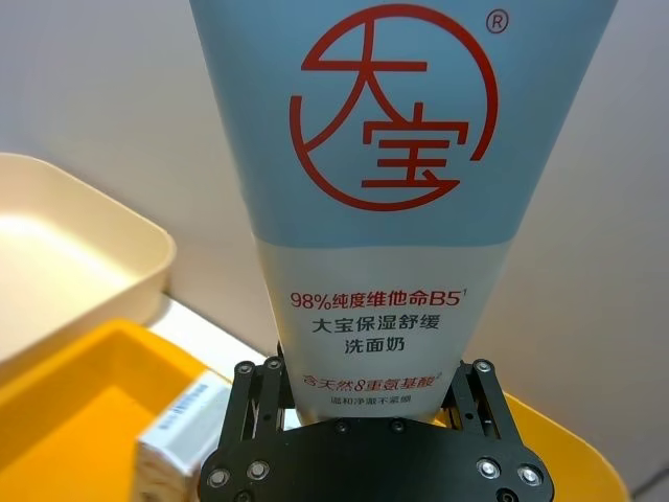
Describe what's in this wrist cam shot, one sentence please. A black gripper holds a blue and white tube of face wash with red Chinese lettering, with a yellow bin, a cream bin and a small blurry box behind it against a plain pale wall.
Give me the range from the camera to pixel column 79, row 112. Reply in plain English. The depth of pixel column 79, row 112 is 0.417m.
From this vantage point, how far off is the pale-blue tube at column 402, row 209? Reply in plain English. Looking through the camera, the pale-blue tube at column 402, row 209 is about 0.088m away.
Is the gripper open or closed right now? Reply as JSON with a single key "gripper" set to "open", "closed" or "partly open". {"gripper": "partly open"}
